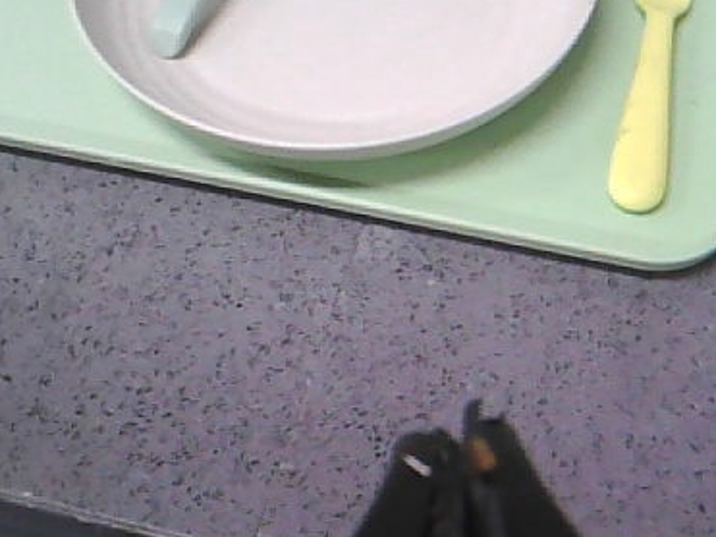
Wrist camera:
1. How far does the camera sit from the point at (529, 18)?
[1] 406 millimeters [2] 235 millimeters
1
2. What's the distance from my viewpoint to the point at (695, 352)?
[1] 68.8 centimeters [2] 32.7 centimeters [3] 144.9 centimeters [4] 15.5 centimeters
2
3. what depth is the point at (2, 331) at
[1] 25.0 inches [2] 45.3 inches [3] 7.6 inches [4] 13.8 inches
4
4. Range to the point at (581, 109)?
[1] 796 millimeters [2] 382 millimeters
2
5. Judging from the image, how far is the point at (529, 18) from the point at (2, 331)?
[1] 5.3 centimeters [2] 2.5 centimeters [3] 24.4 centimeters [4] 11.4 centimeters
3
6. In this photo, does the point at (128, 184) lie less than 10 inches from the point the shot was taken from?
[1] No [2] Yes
1
